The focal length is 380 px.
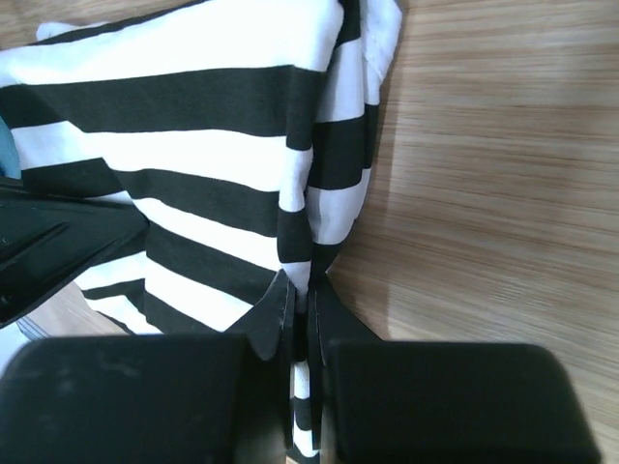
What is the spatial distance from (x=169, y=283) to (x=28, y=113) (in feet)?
0.349

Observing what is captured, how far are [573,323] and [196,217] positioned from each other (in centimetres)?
14.0

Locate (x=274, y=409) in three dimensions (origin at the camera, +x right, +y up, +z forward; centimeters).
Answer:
(-0.7, -3.4, 7.3)

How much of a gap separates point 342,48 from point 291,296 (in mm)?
70

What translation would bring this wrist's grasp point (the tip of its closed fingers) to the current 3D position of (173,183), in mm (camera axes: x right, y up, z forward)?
(-57, 39, 14)

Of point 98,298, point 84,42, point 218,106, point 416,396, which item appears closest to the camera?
point 416,396

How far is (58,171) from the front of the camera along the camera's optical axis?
7.36 inches

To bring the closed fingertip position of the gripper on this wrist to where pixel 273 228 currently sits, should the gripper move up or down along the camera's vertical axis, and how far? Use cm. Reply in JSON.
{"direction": "up", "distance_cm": 1.9}

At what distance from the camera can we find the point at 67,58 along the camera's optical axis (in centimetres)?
16.6

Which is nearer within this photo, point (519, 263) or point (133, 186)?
point (519, 263)

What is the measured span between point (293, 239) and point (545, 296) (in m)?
0.074

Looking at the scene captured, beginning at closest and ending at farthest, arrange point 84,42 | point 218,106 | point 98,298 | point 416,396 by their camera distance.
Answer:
point 416,396
point 218,106
point 84,42
point 98,298

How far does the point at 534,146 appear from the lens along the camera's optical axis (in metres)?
0.090

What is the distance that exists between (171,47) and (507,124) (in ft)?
0.370

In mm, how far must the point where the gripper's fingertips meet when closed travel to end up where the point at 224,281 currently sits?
43

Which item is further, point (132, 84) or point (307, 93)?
point (132, 84)

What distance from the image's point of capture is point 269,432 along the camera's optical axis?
68 millimetres

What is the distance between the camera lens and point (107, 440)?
2.9 cm

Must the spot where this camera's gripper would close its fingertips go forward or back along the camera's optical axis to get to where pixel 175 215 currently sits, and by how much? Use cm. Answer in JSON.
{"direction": "forward", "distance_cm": 2.5}

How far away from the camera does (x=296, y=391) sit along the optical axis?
0.460 ft

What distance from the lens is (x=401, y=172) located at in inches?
4.50

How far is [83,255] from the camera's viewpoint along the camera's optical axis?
0.632 feet

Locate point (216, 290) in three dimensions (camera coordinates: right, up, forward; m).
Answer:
(-0.045, -0.028, 0.178)

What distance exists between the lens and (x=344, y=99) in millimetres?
103

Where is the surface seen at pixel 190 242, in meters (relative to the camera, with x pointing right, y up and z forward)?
(-0.056, -0.005, 0.176)
